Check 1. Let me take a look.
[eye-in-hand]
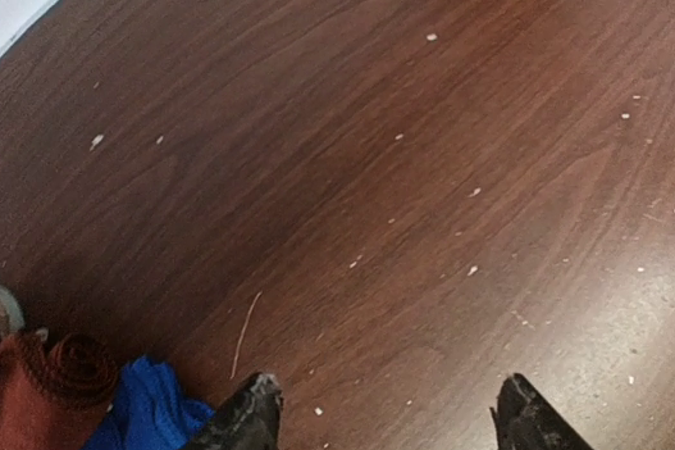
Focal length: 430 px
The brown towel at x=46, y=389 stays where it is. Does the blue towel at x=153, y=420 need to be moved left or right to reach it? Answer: left
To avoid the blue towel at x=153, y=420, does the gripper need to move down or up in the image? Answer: up
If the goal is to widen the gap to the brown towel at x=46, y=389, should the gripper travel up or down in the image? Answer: up
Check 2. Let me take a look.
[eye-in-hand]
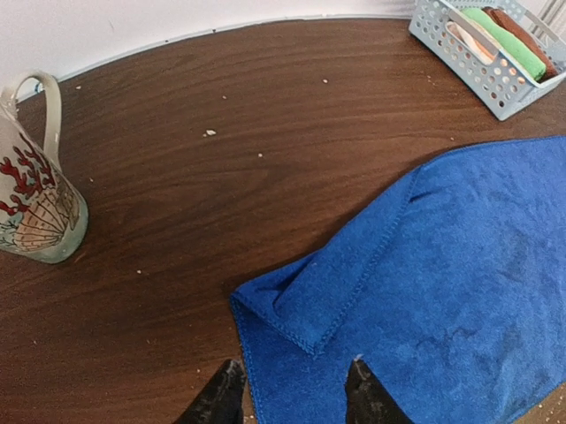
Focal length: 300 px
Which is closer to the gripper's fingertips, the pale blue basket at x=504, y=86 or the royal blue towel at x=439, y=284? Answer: royal blue towel
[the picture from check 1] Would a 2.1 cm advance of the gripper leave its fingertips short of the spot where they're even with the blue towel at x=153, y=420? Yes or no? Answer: Yes
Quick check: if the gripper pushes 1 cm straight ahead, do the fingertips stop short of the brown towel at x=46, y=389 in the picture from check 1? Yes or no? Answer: Yes
